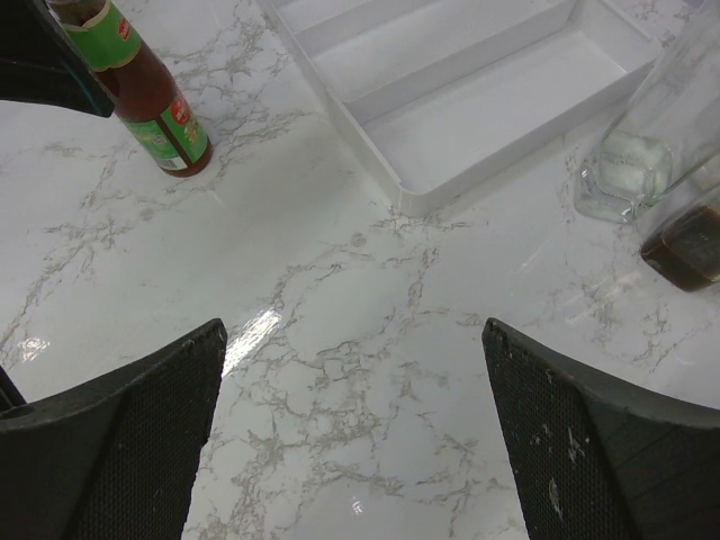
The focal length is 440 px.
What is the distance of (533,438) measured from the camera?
10.7cm

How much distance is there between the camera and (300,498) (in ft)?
1.02

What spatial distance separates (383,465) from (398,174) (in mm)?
239

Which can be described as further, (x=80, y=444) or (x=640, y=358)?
(x=640, y=358)

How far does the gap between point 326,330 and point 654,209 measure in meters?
0.29

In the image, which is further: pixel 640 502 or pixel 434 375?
pixel 434 375

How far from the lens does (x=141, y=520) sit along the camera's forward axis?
0.09 meters

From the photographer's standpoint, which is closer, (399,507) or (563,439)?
(563,439)

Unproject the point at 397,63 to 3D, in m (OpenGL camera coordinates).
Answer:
(0.039, 0.206, -0.434)

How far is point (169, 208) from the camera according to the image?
398 millimetres

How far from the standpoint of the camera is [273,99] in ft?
1.42

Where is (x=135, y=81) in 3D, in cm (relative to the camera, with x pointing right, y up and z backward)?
(-15.6, 13.2, -30.4)

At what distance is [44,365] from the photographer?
0.36 m

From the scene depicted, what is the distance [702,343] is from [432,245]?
219 millimetres

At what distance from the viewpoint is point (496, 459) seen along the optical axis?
314 mm

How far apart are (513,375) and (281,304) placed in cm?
26.3

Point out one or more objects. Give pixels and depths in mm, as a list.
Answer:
- bottle [152,107]: 325 mm

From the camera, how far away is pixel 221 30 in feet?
1.54
